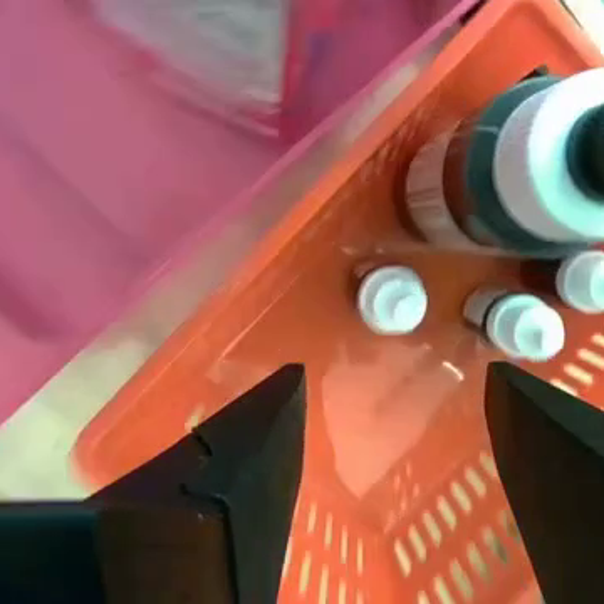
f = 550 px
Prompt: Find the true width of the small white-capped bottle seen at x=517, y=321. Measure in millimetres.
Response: 18 millimetres

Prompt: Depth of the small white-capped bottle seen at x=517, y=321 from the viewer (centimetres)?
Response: 14.8 centimetres

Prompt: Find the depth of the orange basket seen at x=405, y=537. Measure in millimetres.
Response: 186 millimetres

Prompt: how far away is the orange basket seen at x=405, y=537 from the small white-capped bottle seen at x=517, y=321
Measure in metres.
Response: 0.089 metres

